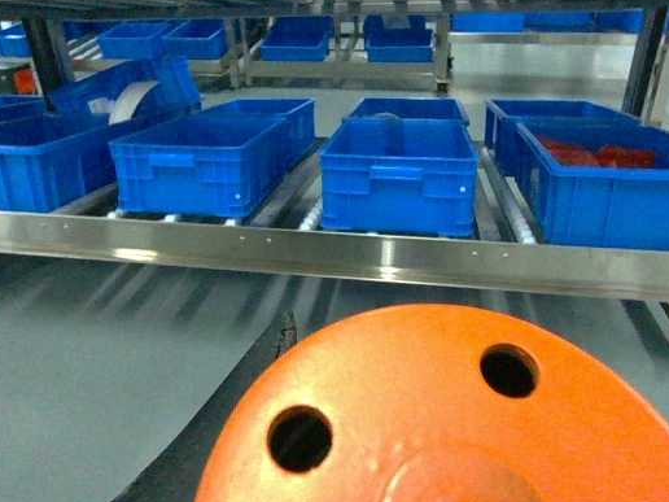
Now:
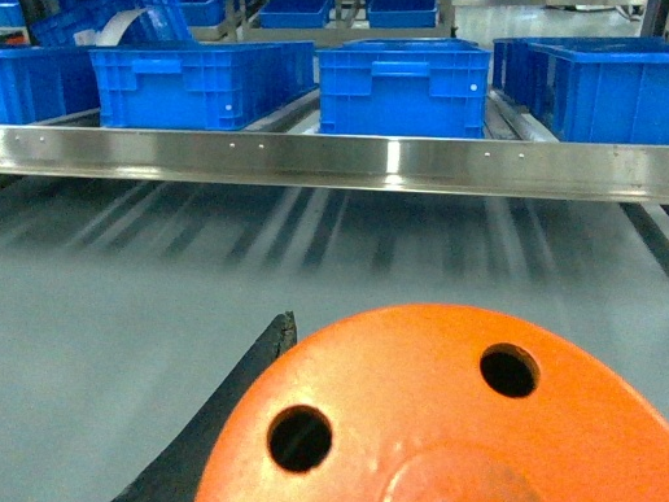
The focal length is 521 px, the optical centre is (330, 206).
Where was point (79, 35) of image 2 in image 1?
[93, 103]
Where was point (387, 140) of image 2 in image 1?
[382, 239]
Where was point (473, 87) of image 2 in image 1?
[462, 189]
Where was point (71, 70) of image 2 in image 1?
[90, 151]
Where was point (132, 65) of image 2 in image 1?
[149, 158]
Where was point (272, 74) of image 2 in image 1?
[277, 149]
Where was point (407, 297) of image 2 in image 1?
hidden
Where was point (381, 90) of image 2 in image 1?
[379, 189]
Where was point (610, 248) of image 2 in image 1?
[591, 315]
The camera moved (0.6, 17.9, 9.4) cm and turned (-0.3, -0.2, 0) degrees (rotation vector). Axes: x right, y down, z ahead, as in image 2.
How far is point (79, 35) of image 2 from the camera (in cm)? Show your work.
Same point in image 1: (93, 103)
Lens distortion: small
Without the rotation = (93, 103) rotated by (0.3, 0.2, 0) degrees = (95, 100)
Parallax in y = 100 - 35 = 65 px
Pixels from centre = 100 - 206 = -106 px
Depth = (focal length * move down - pixels from centre * move ahead) / parallax = (521 * 17.9 - (-106) * 9.4) / 65 = (9325.9 - (-996.4)) / 65 = 10322.3 / 65 = 158.8 cm
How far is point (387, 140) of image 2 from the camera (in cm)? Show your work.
Same point in image 1: (382, 239)
Lens distortion: small
Without the rotation = (382, 239) rotated by (0.3, 0.2, 0) degrees = (384, 236)
Parallax in y = 236 - 140 = 96 px
Pixels from centre = 236 - 206 = 30 px
Depth = (focal length * move down - pixels from centre * move ahead) / parallax = (521 * 17.9 - 30 * 9.4) / 96 = (9325.9 - 282) / 96 = 9043.9 / 96 = 94.2 cm
